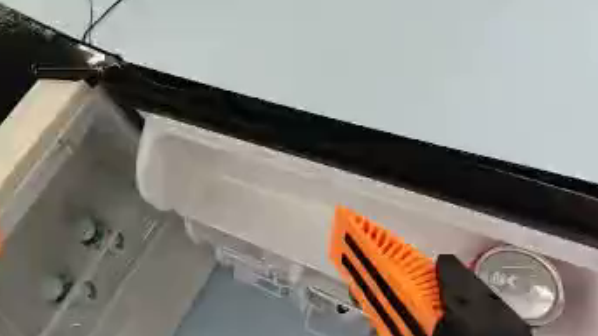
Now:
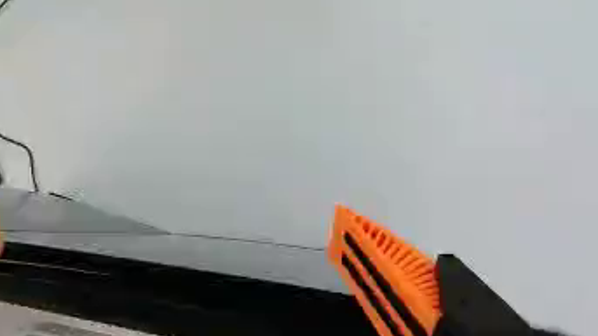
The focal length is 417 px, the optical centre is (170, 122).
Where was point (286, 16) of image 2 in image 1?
[402, 67]
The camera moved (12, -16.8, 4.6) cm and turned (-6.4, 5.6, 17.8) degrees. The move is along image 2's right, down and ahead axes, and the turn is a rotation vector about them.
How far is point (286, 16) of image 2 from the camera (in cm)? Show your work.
In image 1: (402, 67)
Lens distortion: small
Without the rotation = (402, 67) rotated by (6.4, -5.6, -17.8) degrees = (324, -39)
Disparity in y = -39 - 16 = -55 px
Pixels from centre = -39 - 122 = -161 px
Depth = (focal length * move down - pixels from centre * move ahead) / disparity = (417 * (-16.8) - (-161) * 4.6) / (-55) = (-7005.6 - (-740.6)) / (-55) = -6265 / (-55) = 113.9 cm
